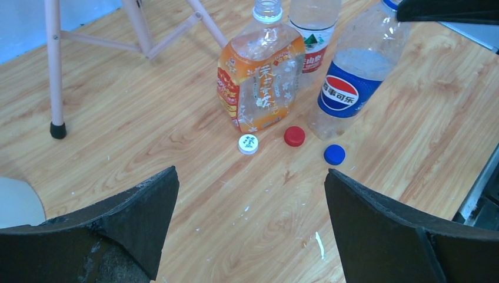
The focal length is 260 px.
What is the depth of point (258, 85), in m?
0.339
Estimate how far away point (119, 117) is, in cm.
41.0
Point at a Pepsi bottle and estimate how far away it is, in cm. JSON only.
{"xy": [375, 35], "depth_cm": 24.8}
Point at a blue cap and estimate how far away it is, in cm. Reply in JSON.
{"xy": [335, 153], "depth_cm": 38.0}
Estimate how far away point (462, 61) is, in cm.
49.9
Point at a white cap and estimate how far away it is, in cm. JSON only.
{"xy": [248, 141], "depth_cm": 38.4}
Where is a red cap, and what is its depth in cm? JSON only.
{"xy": [295, 134], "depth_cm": 39.4}
